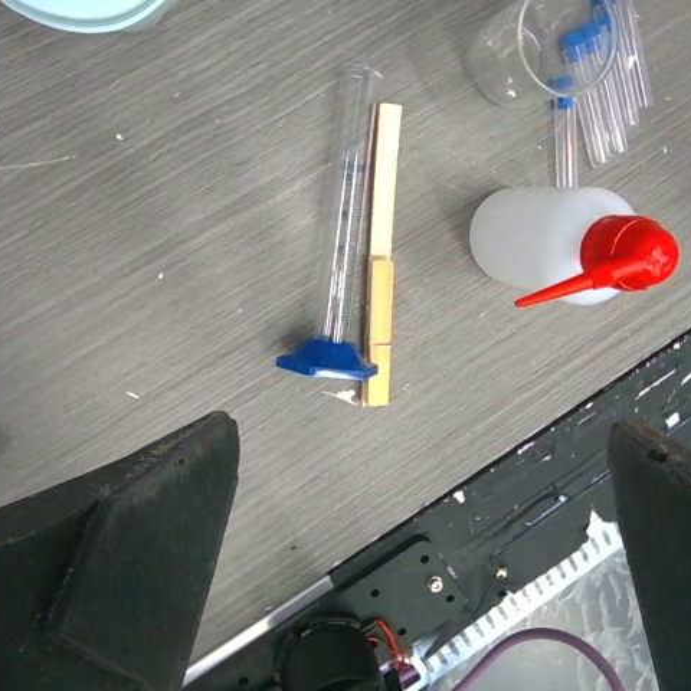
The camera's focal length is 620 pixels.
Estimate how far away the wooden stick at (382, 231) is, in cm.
35.6
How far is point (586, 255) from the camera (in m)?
0.282
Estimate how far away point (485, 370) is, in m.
0.416
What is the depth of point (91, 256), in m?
0.325
